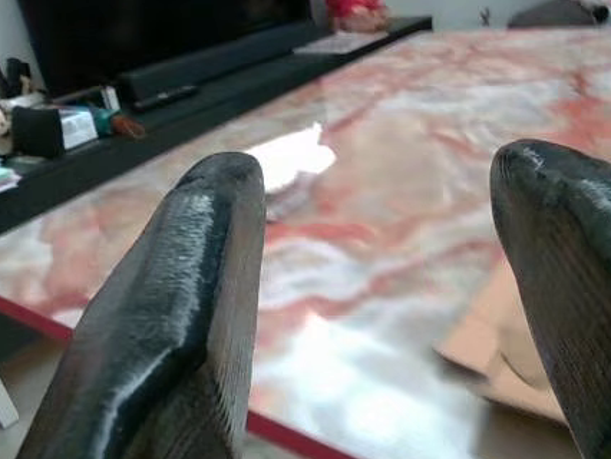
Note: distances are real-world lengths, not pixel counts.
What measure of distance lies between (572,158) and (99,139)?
129.6 centimetres

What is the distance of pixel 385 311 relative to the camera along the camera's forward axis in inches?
12.54

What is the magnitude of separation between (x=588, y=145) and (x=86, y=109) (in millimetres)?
1081

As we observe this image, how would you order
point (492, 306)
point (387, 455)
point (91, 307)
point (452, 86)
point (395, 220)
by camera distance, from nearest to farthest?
point (91, 307) → point (387, 455) → point (492, 306) → point (395, 220) → point (452, 86)

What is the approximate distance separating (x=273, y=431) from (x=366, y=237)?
0.166 metres

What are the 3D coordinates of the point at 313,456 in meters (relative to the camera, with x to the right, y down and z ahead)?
(0.003, 0.097, 0.251)

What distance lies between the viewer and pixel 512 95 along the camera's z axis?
0.633 meters

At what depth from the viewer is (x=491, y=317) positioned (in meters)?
0.287

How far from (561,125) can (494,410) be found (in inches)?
14.41

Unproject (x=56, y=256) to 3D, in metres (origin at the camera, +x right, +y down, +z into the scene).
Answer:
(-0.189, 0.020, 0.449)

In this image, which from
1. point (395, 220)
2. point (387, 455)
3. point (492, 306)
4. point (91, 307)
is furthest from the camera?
point (395, 220)

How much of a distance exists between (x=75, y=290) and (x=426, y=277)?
233 mm

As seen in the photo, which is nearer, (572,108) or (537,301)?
(537,301)

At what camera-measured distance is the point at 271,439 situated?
26.6 centimetres

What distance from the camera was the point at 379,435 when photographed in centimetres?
24.5

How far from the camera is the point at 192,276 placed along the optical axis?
0.201 feet

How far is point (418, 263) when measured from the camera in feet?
1.168

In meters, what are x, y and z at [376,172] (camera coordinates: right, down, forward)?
(0.060, -0.048, 0.492)

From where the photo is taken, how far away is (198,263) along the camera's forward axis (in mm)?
62

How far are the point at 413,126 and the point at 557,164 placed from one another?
519mm

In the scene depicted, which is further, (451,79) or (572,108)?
(451,79)

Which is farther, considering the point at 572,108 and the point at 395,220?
the point at 572,108

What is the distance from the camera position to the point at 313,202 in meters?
0.458
